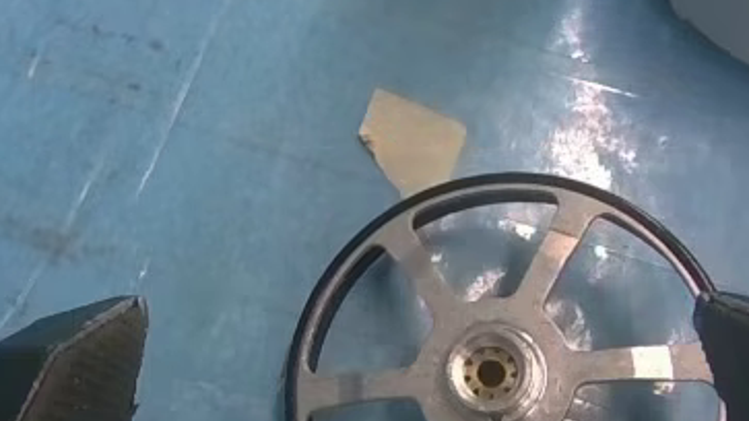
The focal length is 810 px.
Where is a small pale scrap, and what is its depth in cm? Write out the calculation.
Pixel: (411, 137)
Opposite edges: (359, 129), (455, 167)
Apparent size = √((455 - 359)² + (167 - 129)²) = 103 px
Actual size ≈ 2.4 cm
Depth = focal length × actual size / apparent size = 810 × 2.4 / 103 = 18.9 cm
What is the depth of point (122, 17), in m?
0.20
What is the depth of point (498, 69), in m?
0.20
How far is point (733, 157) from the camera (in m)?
0.18
